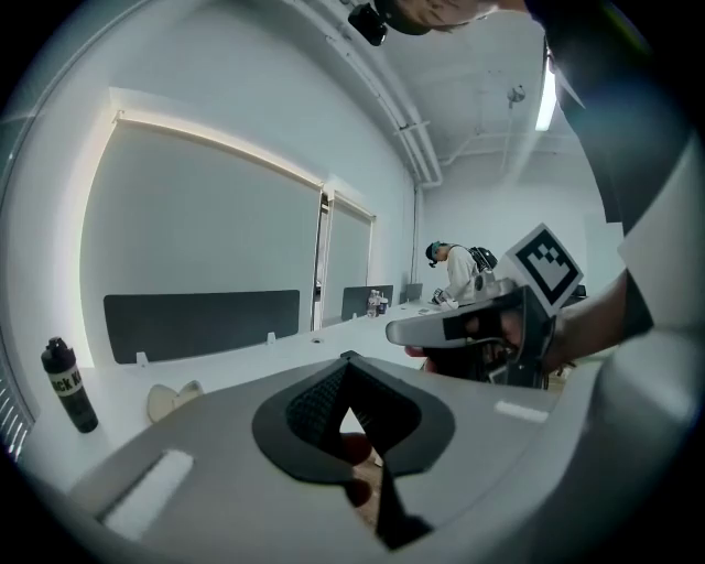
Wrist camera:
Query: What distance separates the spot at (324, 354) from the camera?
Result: 0.70 m from the camera.
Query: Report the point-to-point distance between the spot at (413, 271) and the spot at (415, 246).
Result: Straight line: 0.42 m.
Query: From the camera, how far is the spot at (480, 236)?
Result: About 2.22 m from the camera.
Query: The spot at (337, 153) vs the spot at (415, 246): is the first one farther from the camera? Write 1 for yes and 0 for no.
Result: 0
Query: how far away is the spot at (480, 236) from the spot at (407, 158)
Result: The distance is about 1.69 m.
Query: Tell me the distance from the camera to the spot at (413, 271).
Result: 2.59 m from the camera.
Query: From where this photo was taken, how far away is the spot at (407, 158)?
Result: Around 2.16 m.
